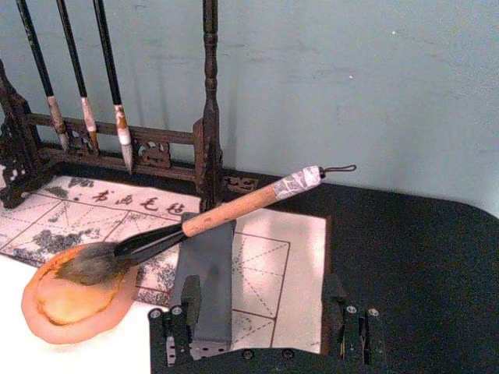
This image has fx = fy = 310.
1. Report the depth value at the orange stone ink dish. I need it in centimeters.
24.9 cm from the camera.
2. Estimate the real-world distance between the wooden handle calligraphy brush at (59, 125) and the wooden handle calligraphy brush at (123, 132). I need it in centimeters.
The distance is about 8.1 cm.
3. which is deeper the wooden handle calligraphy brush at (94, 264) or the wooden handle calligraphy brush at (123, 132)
The wooden handle calligraphy brush at (123, 132) is further.
